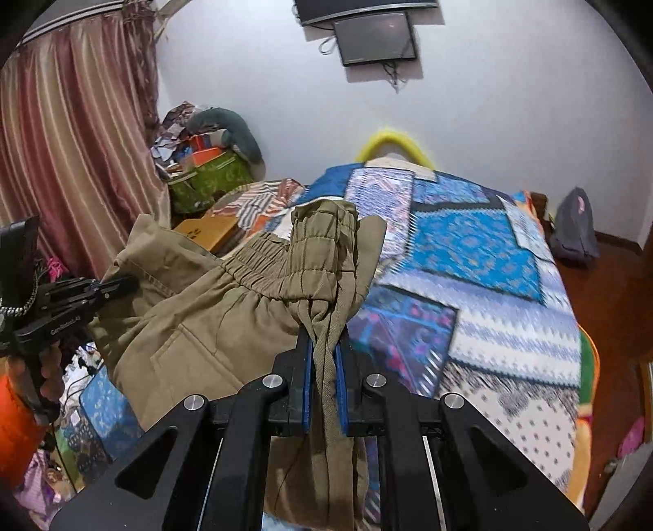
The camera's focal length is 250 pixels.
Which is the closer of the two, point column 195, row 406 or the patchwork bed near column 482, row 245? Answer in a sentence. Answer: Checking point column 195, row 406 against the patchwork bed near column 482, row 245, the one with less depth is point column 195, row 406.
Please report the distance between the lens and point column 416, row 304. I need it in m. Answer in a sentence. Answer: The range from the camera to point column 416, row 304 is 0.305m.
What is the depth value of point column 381, row 134, in m? Answer in a sentence. Answer: Seen from the camera, point column 381, row 134 lies at a depth of 1.253m.
What's the depth to point column 296, row 138, in m? Tell me briefly. Answer: Point column 296, row 138 lies at roughly 1.463m from the camera.
how far away is the patchwork bed near column 482, row 245 from point column 195, row 406
I need it in m. Answer in a sentence. Answer: Going straight from point column 195, row 406 to the patchwork bed near column 482, row 245 covers 0.459m.
Need to know the nearer one: point column 410, row 131 or point column 249, row 337. Answer in a sentence. Answer: Out of point column 410, row 131 and point column 249, row 337, closest to the camera is point column 249, row 337.
What's the camera's distance to point column 457, row 137, in m? Tell me briefly. Answer: Measured from the camera, point column 457, row 137 is 1.081m away.
